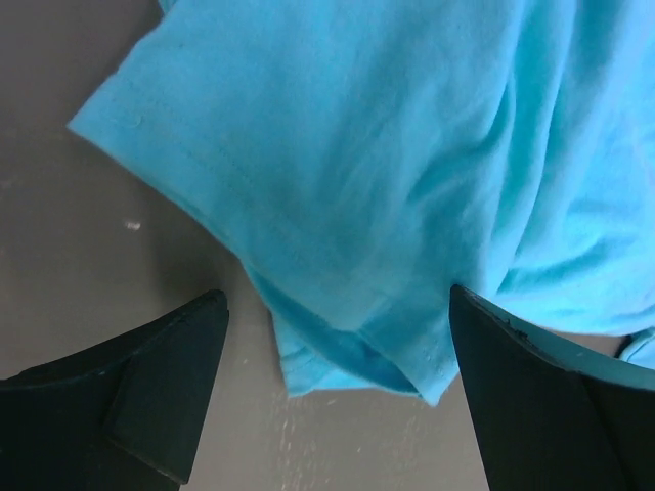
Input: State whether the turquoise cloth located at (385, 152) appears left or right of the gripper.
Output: right
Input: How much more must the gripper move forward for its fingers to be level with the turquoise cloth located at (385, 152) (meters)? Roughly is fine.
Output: 0.02
